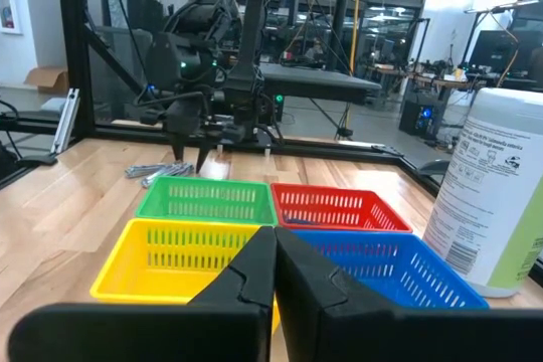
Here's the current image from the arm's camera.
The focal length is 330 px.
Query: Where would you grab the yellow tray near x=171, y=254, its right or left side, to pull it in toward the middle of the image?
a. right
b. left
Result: a
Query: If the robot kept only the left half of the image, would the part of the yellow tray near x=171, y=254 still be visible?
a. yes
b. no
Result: a
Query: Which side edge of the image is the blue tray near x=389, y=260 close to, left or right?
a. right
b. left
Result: a
